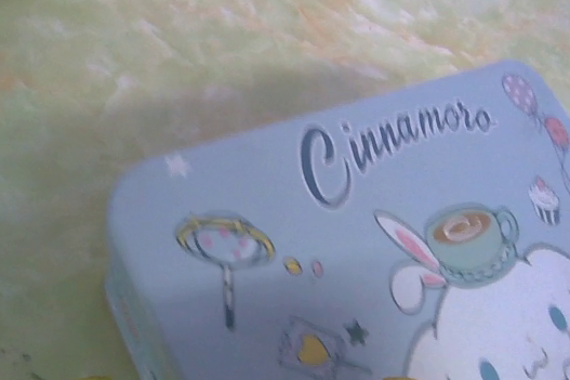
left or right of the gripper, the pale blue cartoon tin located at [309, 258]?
Right

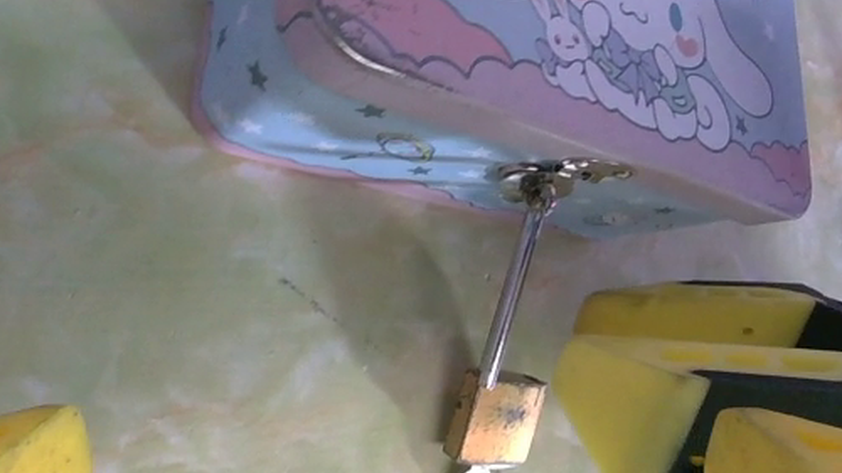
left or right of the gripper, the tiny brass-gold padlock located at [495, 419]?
Right

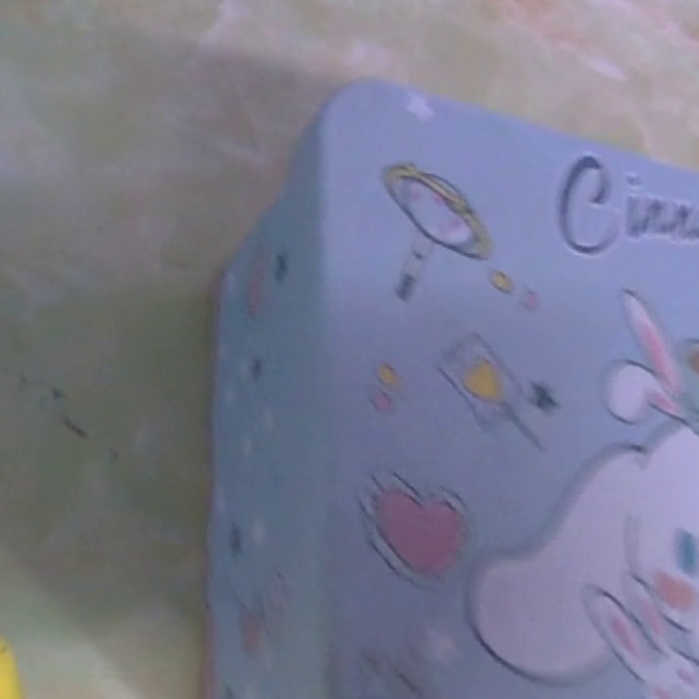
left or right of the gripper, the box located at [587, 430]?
Right

